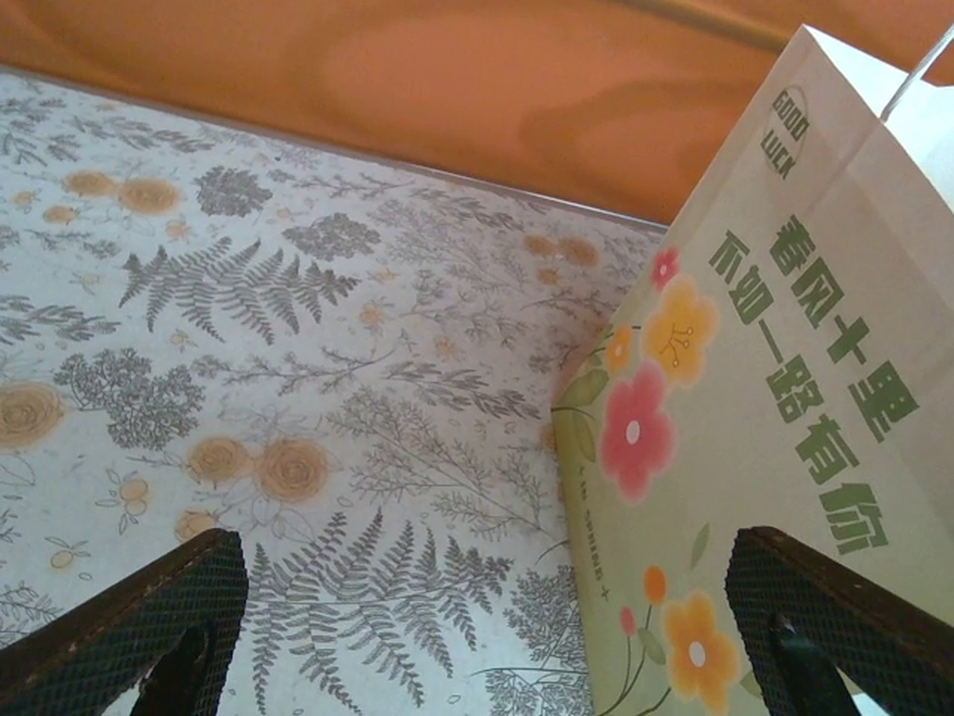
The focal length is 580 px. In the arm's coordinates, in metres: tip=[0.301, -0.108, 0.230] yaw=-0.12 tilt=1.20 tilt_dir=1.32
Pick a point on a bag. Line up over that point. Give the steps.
Bag: at (766, 384)
Where the gripper would land: below the image
Gap right in the image: about 0.121 m
Gap up in the image: about 0.095 m
Image right, in the arm's axes = (cos(yaw), sin(yaw)) = (cos(-0.12), sin(-0.12)) = (0.993, -0.120)
Image up, in the arm's axes = (-sin(yaw), cos(yaw)) = (0.120, 0.993)
Move = gap right * image right + gap up * image up = 0.121 * (0.993, -0.120) + 0.095 * (0.120, 0.993) = (0.132, 0.080) m
New position = tip + move = (0.301, -0.108) + (0.132, 0.080) = (0.433, -0.028) m
Length of the move = sqrt(0.132^2 + 0.080^2) = 0.154 m
Lined up to begin with (within 0.02 m)? 0.154 >= 0.02, so no
